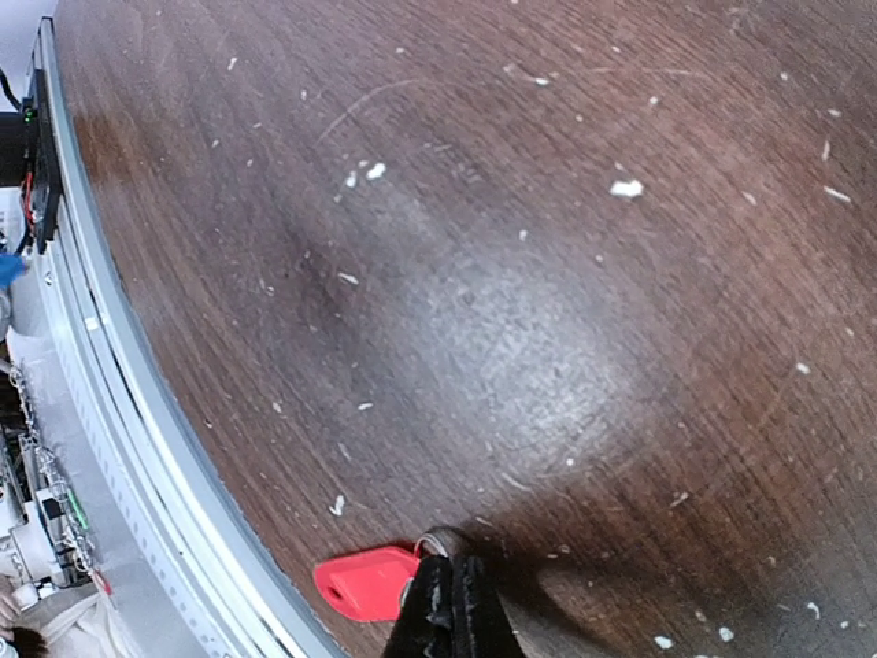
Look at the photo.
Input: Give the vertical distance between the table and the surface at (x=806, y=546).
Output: 0.0 inches
